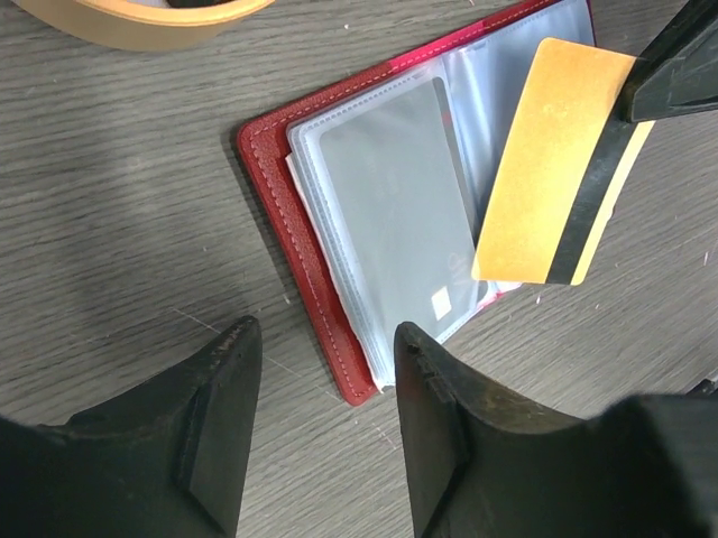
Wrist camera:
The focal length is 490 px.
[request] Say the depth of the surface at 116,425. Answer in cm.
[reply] 6.8 cm
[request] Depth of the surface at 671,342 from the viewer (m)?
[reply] 0.310 m
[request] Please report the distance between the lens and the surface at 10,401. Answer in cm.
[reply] 11.7 cm
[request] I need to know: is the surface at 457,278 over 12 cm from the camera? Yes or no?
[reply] yes
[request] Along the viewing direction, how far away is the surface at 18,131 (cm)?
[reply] 10.6 cm
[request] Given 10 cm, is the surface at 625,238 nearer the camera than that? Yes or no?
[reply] no
